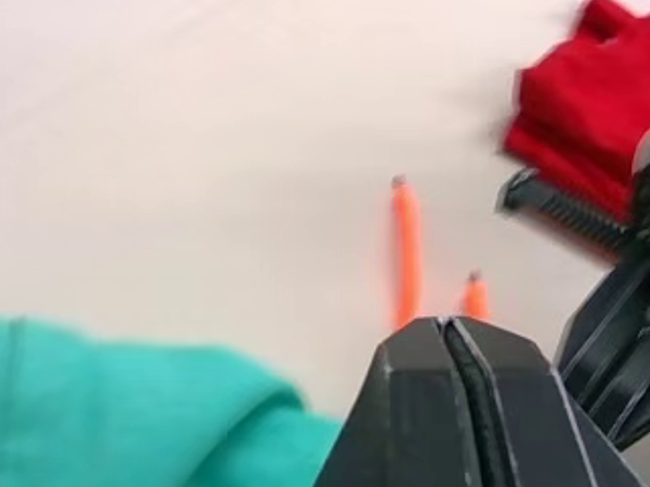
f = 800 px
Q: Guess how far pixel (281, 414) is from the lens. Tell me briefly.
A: Around 220 mm.
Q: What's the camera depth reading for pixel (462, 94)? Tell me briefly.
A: Approximately 402 mm.
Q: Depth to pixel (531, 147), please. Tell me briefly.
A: Its depth is about 382 mm.
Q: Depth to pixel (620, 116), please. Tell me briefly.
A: The camera is 382 mm from pixel (620, 116).
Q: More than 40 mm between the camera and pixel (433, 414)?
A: Yes.
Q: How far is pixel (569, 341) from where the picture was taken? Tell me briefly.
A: It's roughly 188 mm from the lens.
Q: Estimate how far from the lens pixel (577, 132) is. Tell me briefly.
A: I'd say 381 mm.
